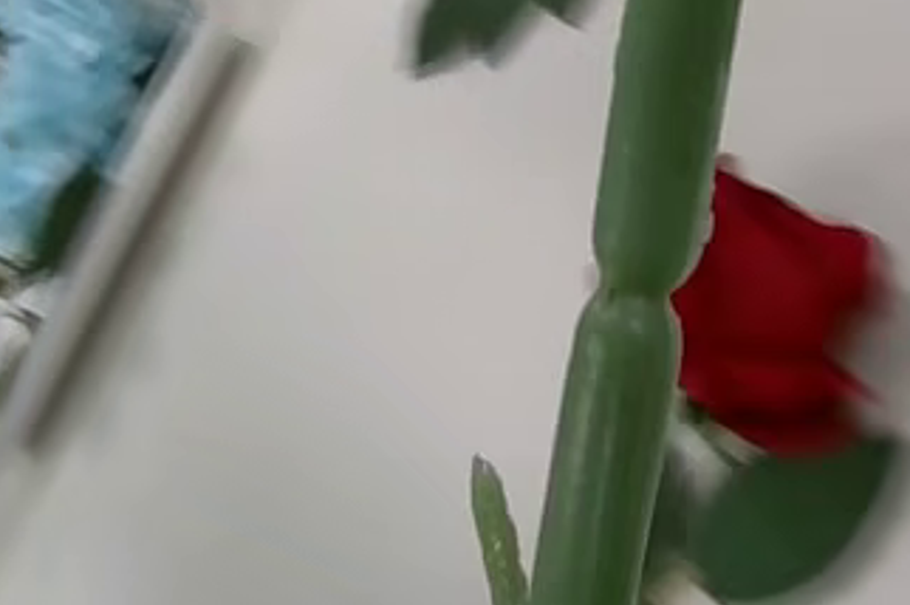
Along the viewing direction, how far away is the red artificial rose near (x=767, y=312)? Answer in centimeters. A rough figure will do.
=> Around 29 centimeters.
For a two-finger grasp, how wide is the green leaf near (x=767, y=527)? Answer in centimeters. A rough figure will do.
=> The green leaf near (x=767, y=527): about 3 centimeters.
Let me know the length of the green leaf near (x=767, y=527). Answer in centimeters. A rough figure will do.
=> I'd guess 6 centimeters.
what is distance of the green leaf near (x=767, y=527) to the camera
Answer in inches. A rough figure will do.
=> The camera is 12 inches from the green leaf near (x=767, y=527).
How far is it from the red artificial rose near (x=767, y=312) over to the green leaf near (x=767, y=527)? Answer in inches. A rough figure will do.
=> Around 3 inches.
